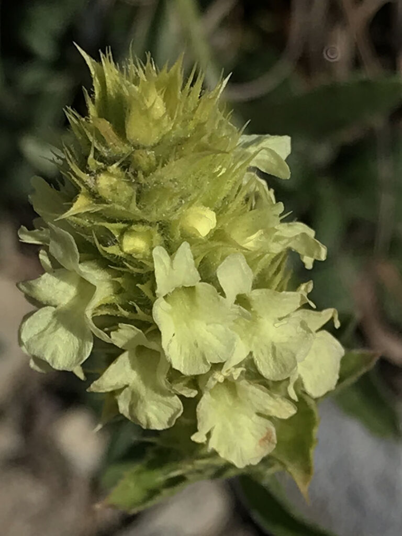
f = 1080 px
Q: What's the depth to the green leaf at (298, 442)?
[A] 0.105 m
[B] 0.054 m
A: [A]
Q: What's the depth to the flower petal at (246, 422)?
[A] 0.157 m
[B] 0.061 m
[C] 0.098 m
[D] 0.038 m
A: [C]
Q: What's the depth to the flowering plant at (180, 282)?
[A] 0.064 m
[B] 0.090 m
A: [B]
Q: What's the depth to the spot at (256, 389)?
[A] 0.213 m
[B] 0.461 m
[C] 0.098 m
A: [C]
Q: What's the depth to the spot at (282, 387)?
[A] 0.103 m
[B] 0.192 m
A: [A]
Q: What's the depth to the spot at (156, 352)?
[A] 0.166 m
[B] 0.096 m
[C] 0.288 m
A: [B]
